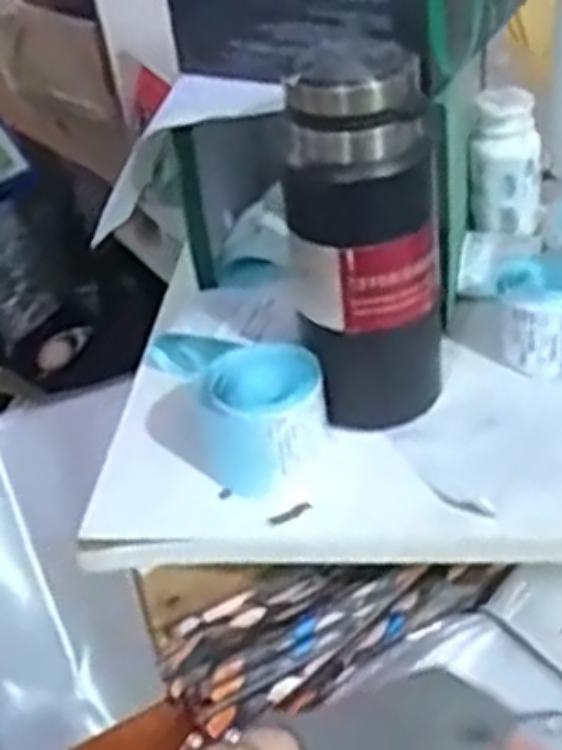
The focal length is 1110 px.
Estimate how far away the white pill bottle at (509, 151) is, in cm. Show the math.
Edges: (503, 86), (506, 234)
Actual size ≈ 10.3 cm
Apparent size = sqrt((506 - 503)^2 + (234 - 86)^2) = 148 px
Depth = focal length * actual size / apparent size = 1110 * 10.3 / 148 = 77.2 cm
